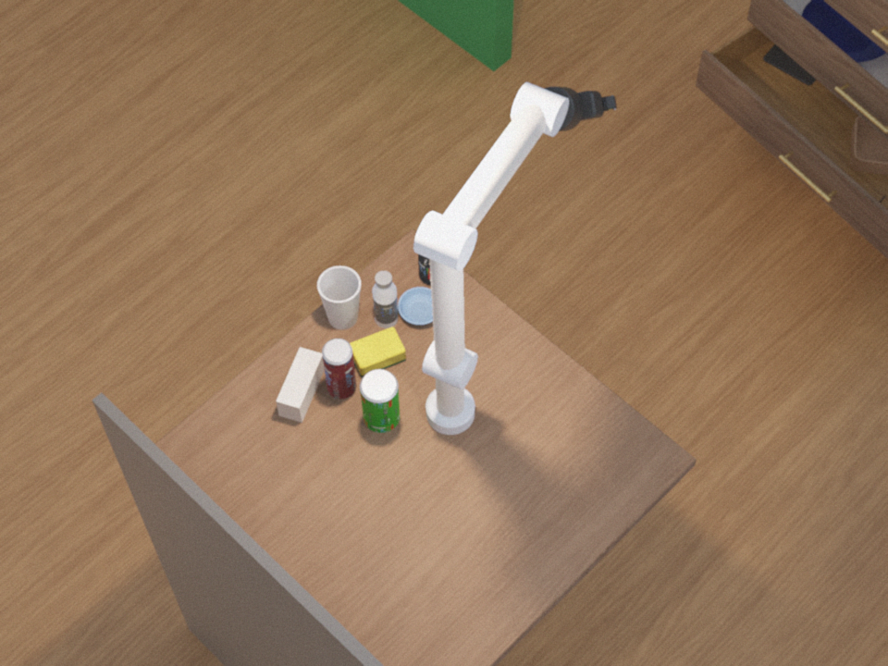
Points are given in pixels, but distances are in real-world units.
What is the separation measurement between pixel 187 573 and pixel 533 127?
112.3cm

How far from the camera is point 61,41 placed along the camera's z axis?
4328 millimetres

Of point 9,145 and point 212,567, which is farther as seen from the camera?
point 9,145

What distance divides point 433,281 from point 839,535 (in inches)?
62.74

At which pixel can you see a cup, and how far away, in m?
(340, 296), 2.879 m

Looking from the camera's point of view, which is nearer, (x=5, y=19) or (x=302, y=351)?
(x=302, y=351)

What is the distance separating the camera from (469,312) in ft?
9.501

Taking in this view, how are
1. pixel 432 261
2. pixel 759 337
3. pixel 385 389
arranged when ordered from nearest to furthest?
pixel 432 261
pixel 385 389
pixel 759 337

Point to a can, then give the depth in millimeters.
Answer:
(380, 400), 2665 millimeters

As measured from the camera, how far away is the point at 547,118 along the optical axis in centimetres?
247.1

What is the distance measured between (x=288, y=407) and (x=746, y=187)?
69.48 inches

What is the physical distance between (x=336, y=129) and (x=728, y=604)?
1.631m

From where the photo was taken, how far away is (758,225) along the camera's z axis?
3994mm

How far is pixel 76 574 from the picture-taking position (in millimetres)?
3515

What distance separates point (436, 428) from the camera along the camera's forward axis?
108.61 inches

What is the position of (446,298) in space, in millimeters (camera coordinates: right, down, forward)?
(4, -53, 2391)

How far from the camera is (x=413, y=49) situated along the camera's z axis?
14.121 ft

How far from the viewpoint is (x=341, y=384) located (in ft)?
9.024

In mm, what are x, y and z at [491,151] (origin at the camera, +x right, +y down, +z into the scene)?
(74, -281, 2406)
